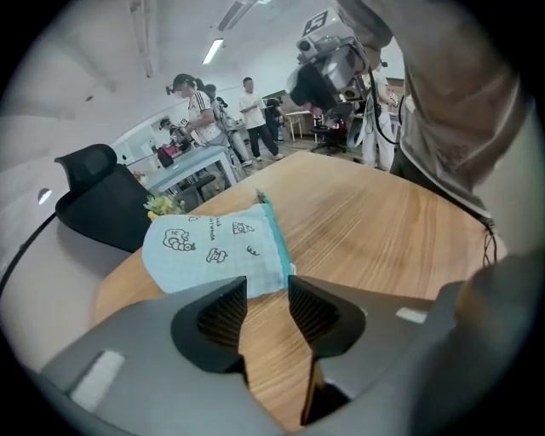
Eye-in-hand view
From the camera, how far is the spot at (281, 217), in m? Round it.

Maybe 0.21 meters.

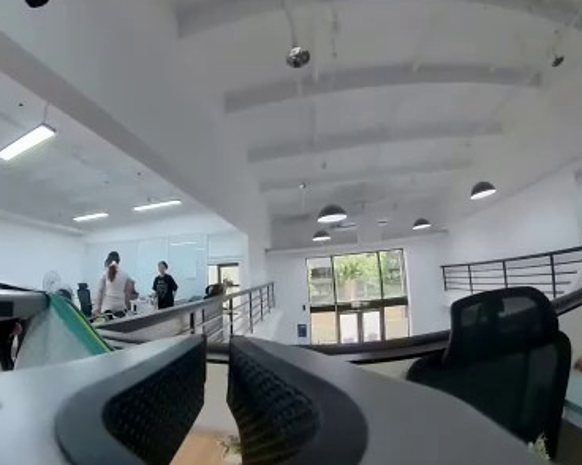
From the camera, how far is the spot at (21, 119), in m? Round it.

Maybe 1.84 meters.

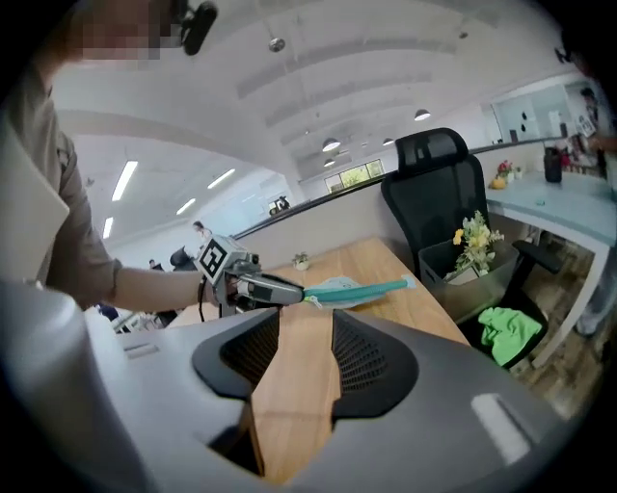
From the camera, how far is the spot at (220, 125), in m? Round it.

Maybe 1.54 meters.

